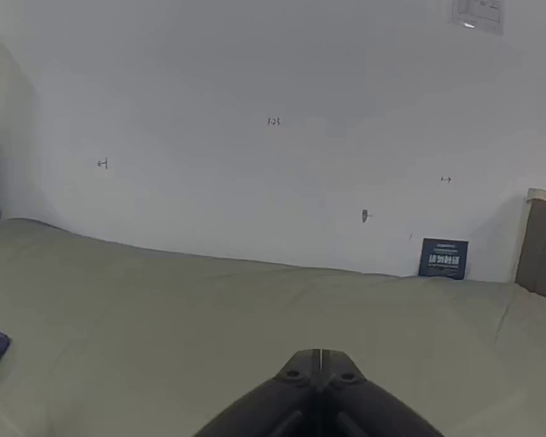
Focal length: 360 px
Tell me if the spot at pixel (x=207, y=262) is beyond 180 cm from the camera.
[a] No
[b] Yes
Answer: a
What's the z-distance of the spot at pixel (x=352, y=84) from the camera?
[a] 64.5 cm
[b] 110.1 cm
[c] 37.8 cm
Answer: b
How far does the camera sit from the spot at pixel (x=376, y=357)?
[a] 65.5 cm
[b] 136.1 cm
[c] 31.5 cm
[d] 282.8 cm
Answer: a
